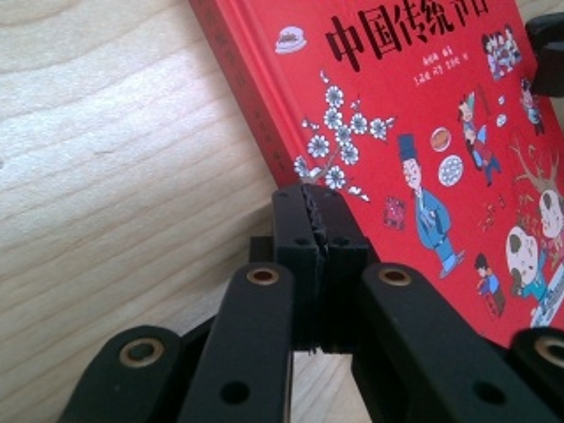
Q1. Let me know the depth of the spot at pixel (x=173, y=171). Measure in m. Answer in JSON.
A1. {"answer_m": 0.094}

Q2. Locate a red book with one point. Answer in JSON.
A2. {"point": [459, 148]}

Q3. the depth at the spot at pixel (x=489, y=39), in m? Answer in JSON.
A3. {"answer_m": 0.173}

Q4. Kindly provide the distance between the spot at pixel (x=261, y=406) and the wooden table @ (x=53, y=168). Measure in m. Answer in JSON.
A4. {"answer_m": 0.066}

